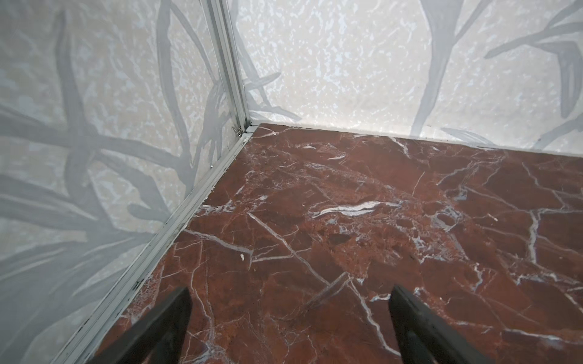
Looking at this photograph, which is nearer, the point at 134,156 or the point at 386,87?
the point at 134,156

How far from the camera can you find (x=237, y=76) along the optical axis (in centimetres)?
44.1

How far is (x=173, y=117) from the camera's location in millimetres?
340

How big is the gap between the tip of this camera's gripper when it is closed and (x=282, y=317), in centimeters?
13.4

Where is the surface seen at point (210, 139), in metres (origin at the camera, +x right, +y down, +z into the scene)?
(-0.170, -0.083, 0.433)

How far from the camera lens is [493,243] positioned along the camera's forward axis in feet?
0.79

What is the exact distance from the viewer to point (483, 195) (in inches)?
11.46

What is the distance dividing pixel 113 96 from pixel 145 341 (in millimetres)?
293

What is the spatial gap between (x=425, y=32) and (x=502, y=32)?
102mm

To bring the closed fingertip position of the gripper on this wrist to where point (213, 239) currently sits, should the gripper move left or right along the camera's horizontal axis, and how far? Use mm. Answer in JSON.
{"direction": "left", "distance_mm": 100}

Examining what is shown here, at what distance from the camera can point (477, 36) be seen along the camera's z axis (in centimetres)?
31.1

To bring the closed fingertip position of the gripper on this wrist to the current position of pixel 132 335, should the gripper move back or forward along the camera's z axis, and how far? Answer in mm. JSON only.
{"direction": "back", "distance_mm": 29}

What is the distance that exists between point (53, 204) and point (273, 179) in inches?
10.09

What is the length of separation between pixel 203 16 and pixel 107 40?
0.601 ft

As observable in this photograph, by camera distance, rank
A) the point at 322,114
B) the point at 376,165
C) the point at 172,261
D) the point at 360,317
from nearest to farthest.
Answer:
the point at 360,317, the point at 172,261, the point at 376,165, the point at 322,114

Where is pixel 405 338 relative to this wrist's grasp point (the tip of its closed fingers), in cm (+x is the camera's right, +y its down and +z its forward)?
(4.8, 0.9, -1.1)

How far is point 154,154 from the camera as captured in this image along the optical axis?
31.7cm

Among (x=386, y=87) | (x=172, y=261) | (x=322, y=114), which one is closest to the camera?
(x=172, y=261)

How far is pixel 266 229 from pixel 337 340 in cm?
13.9

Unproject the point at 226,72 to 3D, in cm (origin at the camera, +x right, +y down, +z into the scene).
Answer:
(-13.3, -21.2, 42.5)

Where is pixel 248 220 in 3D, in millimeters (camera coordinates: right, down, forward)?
(-58, 52, 287)

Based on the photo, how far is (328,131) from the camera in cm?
42.7

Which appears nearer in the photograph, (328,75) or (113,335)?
(113,335)

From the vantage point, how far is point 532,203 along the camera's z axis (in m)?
0.28

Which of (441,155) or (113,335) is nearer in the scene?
(113,335)

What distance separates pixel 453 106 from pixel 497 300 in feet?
1.02

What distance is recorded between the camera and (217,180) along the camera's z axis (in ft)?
1.13
